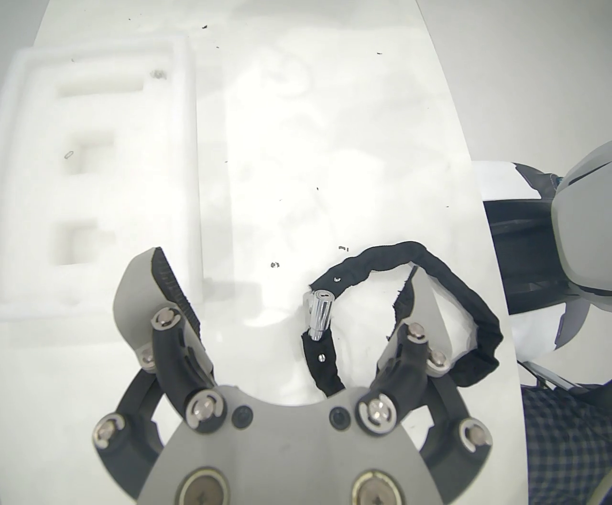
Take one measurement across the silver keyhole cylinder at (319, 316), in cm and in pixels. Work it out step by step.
Physical size ≈ 5.0 cm
Edges: (315, 340), (324, 290)
Size in the image = √((324 − 315)² + (340 − 290)²) = 51 px
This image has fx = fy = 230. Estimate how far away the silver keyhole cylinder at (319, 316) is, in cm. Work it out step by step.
Depth = focal length × physical size ÷ size in the image = 230 × 5.0 ÷ 51 = 22.5 cm
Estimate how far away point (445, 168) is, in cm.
30.2
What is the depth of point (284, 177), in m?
0.270
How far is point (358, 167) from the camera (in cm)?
28.5
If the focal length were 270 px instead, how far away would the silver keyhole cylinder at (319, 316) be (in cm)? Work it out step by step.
Depth = focal length × physical size ÷ size in the image = 270 × 5.0 ÷ 51 = 26.5 cm
